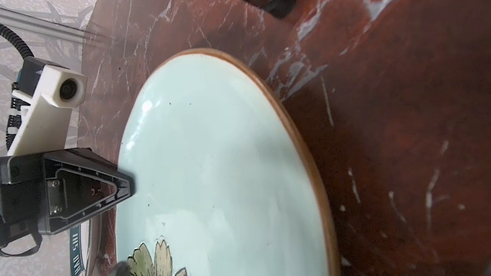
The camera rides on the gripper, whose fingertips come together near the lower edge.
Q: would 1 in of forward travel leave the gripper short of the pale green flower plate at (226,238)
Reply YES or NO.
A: YES
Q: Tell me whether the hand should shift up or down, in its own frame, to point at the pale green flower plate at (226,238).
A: down
